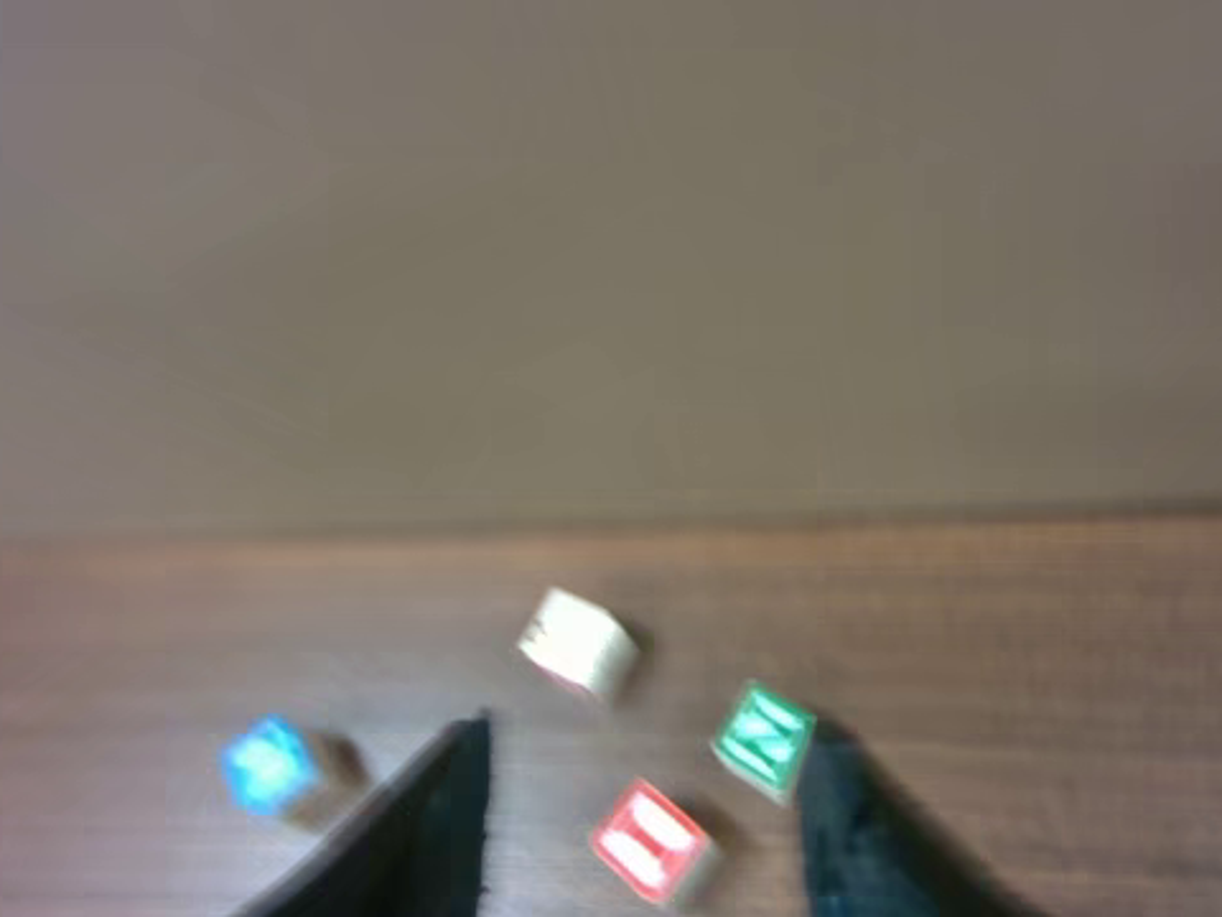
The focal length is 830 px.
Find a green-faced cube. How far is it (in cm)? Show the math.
Location: (765, 737)
Edges: (746, 779), (791, 702)
Size in pixels = √((791 - 746)² + (779 - 702)²) = 89 px
Physical size ≈ 3.3 cm
Depth = focal length · physical size / size in pixels = 830 · 3.3 / 89 = 30.8 cm
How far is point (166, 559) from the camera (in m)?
0.48
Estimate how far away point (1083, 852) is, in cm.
29.2
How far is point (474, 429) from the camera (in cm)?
35.3
